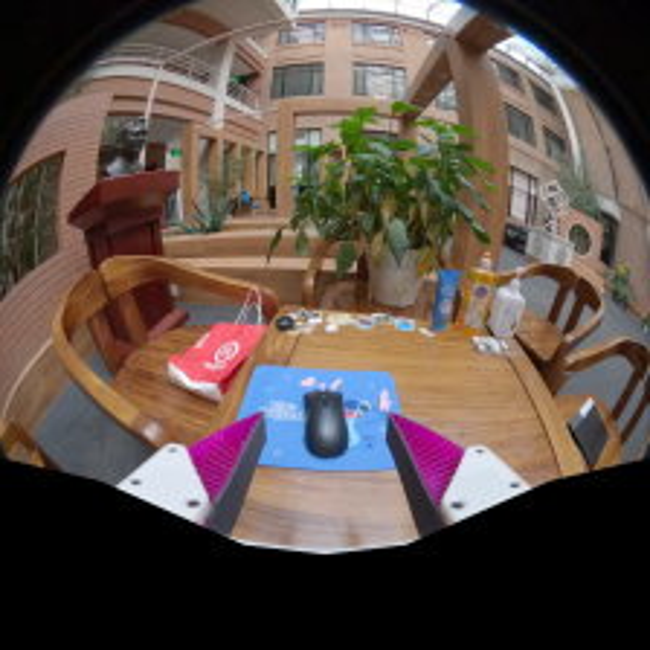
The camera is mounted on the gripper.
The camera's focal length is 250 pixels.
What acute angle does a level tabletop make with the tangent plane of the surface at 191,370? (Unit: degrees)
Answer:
About 18 deg.
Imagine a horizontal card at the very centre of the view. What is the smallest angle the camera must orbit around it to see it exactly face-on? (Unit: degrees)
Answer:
About 59 deg.
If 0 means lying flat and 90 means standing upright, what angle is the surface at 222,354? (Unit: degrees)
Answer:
About 17 deg.
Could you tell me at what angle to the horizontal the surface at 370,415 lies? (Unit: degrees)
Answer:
About 1 deg.
